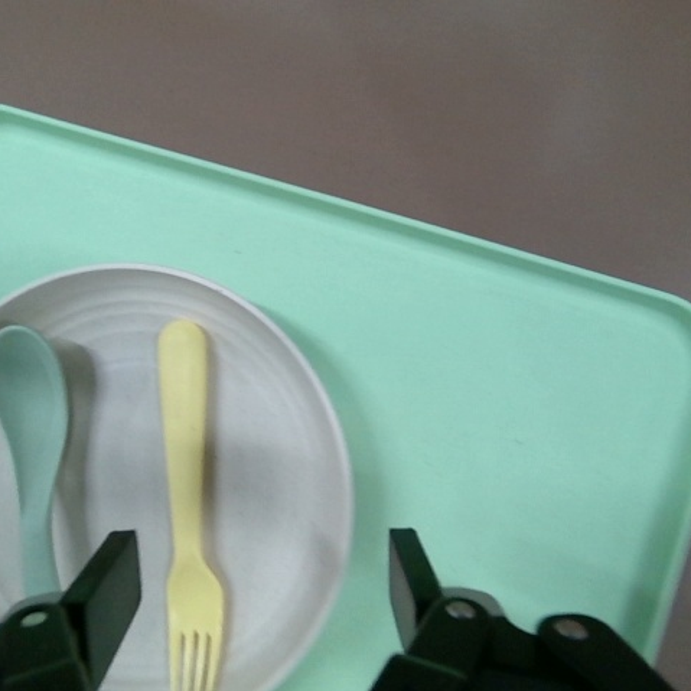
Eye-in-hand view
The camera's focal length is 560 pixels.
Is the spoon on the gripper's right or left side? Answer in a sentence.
To line up with the spoon, the gripper must shift left.
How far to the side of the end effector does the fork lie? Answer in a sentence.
The horizontal offset in the image from the tool tip to the fork is 3.6 cm left.
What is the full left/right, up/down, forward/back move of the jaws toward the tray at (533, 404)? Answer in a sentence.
For the tool tip to get to the tray, move it 11.2 cm right, 2.6 cm up and 8.0 cm forward.
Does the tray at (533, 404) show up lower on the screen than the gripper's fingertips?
No.
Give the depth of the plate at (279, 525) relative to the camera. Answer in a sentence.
Looking through the camera, the plate is about 24.8 cm away.
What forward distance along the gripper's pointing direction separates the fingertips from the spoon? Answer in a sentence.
The fingertips would draw level with the spoon after a forward move of 8.9 cm.
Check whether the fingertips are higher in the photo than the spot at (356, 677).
Yes.
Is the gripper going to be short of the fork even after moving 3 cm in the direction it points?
Yes
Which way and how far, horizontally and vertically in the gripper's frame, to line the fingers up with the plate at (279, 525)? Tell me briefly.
Move the gripper 0.2 cm right and 2.9 cm down.
